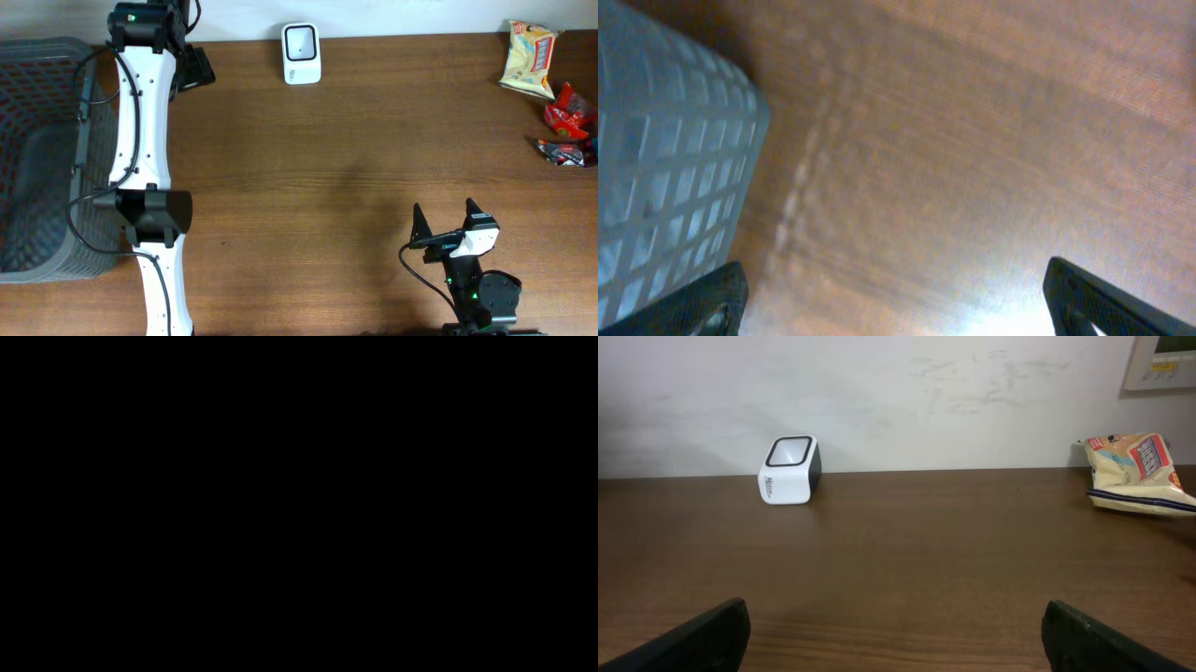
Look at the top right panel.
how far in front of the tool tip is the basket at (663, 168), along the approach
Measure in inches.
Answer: About 3.4 in
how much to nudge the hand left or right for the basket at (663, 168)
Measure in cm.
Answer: 13.6 cm left
